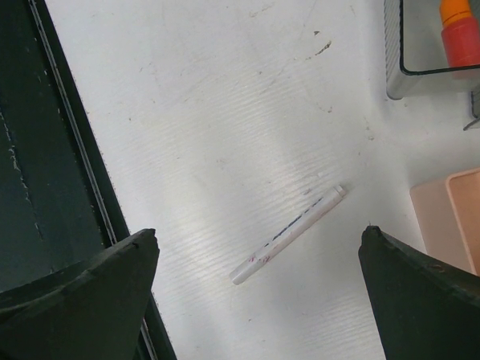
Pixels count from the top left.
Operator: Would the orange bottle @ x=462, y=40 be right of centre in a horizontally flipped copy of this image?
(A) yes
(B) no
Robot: B
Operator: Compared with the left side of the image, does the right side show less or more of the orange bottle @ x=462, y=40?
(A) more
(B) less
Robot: A
